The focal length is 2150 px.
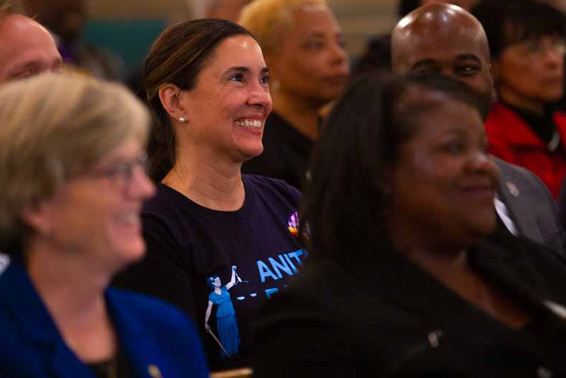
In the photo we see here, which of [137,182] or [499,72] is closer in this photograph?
[137,182]

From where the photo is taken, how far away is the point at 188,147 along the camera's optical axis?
5.65 metres

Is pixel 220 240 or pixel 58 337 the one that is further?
pixel 220 240

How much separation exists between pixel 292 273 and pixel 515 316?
148cm

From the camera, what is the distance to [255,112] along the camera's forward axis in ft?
18.9

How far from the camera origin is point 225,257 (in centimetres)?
529

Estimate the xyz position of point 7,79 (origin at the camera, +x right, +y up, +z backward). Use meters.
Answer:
(-0.73, 0.29, -5.70)

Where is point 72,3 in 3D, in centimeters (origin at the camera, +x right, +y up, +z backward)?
(-108, 95, -1102)

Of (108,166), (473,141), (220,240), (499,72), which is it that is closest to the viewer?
(108,166)

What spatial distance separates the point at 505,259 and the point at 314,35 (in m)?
3.96

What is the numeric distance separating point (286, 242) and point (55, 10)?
5.53 meters

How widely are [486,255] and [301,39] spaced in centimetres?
397

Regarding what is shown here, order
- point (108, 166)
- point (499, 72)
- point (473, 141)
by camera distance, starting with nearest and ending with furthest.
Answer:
point (108, 166), point (473, 141), point (499, 72)

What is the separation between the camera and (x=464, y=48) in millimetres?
5918

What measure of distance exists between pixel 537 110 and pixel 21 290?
14.2ft

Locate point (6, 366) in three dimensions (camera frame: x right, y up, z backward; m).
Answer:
(-0.43, -0.27, -3.34)

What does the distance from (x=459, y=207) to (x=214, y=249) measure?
1468 mm

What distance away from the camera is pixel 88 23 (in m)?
15.8

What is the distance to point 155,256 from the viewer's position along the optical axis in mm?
5091

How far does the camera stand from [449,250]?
4036 millimetres

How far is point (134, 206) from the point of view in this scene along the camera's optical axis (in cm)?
349

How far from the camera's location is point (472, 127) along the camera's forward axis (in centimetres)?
401

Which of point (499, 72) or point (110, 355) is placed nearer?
point (110, 355)
